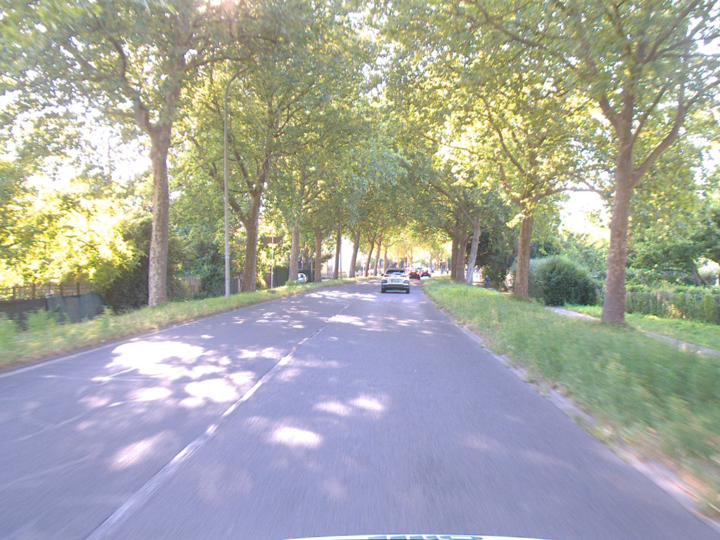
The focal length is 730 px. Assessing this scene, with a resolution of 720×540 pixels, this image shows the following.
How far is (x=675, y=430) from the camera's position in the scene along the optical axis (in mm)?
6063

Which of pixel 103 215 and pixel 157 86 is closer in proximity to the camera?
pixel 157 86

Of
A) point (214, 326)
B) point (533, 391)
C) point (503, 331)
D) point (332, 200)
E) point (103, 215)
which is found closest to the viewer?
point (533, 391)

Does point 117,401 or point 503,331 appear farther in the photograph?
point 503,331

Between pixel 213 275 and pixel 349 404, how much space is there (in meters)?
48.2

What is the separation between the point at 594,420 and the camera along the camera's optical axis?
23.2 feet

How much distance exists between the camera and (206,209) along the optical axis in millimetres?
41435

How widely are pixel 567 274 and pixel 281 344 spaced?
37.2 m

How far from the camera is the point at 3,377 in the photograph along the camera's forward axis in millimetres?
10057

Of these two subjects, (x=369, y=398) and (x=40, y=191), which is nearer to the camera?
(x=369, y=398)

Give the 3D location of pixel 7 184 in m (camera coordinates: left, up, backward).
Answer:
(12.66, 2.95, -26.63)

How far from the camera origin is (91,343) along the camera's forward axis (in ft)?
45.0

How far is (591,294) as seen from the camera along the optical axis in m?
47.5

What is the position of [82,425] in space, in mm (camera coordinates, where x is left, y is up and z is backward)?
(2649, -1419, -7054)

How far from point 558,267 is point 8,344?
135ft

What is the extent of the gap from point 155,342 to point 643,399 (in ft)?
33.5

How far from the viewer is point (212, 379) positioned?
980 cm

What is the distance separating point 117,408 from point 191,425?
1261 mm

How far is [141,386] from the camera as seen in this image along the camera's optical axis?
9281 millimetres

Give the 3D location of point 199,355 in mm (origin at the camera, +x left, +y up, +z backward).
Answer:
(2744, -1385, -12527)

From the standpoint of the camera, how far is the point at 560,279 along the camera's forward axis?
4801cm

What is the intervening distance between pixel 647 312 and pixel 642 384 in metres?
32.9

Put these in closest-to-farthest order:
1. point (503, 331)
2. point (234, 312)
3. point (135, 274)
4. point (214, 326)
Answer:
point (503, 331) → point (214, 326) → point (234, 312) → point (135, 274)
